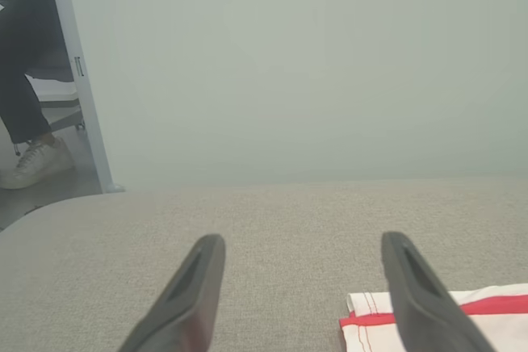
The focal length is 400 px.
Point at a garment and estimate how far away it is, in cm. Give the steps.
Location: (17, 34)
Edges: (5, 7), (35, 137)
Size in pixels = sqrt((35 - 5)^2 + (137 - 7)^2) = 133 px
Physical size ≈ 47.6 cm
Distance = focal length * physical size / size in pixels = 400 * 47.6 / 133 = 143.2 cm
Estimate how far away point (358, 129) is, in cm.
83.1
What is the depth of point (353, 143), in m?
0.844
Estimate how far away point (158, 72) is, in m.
0.757
